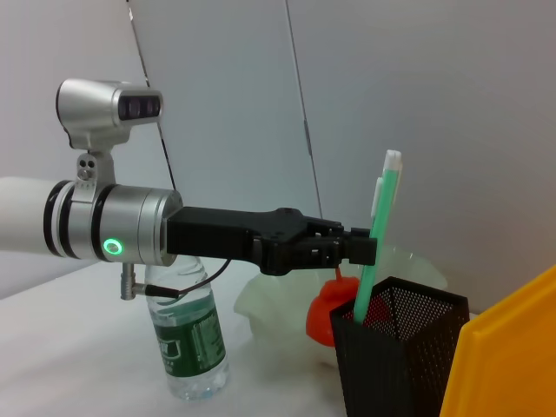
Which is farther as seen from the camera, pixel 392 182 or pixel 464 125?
pixel 464 125

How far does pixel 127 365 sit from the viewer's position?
1.946ft

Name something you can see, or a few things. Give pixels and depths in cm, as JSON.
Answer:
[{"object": "knife", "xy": [378, 226], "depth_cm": 39.9}, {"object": "holder", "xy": [404, 348], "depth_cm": 33.9}]

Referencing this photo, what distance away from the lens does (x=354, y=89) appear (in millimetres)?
604

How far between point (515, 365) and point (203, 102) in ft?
2.105

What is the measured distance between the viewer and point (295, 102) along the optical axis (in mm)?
687

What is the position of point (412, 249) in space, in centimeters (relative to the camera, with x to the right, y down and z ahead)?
(15.0, 4.7, 61.6)

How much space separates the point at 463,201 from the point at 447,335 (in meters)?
0.212

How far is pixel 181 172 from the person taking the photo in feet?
3.256

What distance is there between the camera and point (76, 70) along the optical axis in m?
0.891

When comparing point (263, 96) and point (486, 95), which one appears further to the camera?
point (263, 96)

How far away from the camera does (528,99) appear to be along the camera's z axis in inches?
18.07

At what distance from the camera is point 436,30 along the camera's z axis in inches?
19.85

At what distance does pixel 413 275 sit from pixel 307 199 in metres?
0.206

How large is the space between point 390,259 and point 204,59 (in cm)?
42.5

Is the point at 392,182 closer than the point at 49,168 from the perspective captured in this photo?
Yes

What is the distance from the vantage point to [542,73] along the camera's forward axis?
1.454 feet

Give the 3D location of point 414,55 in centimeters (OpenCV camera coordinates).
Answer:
(13.1, -15.5, 53.1)
